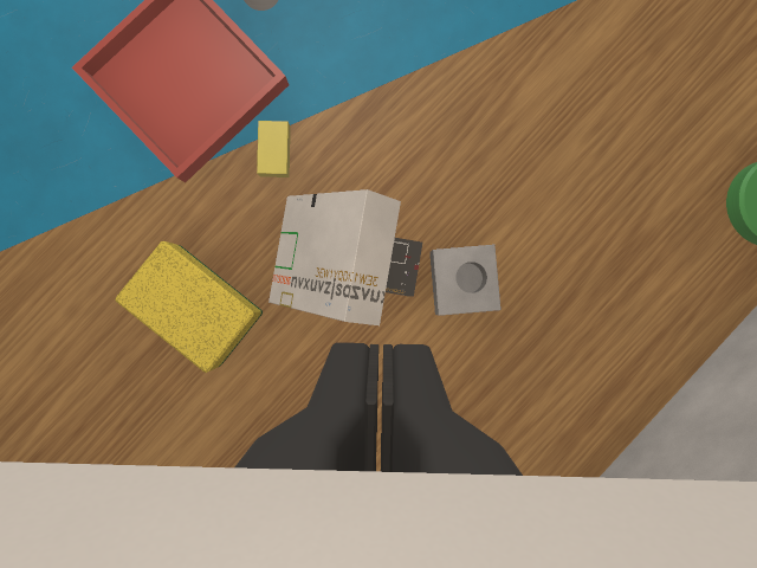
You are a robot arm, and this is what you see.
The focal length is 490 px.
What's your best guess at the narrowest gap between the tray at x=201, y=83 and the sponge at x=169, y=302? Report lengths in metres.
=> 0.064 m
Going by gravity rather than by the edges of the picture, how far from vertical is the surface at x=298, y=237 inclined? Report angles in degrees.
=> 41°
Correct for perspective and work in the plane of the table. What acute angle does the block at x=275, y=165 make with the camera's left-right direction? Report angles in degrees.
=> 89°
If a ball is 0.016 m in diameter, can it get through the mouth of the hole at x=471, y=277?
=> Yes
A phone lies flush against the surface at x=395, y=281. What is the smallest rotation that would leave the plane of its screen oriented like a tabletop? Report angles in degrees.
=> 0°
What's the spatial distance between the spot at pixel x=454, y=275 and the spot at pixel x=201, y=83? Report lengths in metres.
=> 0.321 m
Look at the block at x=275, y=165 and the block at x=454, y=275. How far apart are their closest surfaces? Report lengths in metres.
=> 0.162 m
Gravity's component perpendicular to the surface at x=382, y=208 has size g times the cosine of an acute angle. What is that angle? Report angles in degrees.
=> 41°
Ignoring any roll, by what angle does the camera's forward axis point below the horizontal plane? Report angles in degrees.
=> 89°
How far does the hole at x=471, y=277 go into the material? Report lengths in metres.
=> 0.020 m
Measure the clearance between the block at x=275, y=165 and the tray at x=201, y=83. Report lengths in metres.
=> 0.011 m
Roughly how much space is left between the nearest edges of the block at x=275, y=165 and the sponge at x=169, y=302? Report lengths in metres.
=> 0.105 m
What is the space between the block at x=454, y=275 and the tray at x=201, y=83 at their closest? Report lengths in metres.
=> 0.223 m
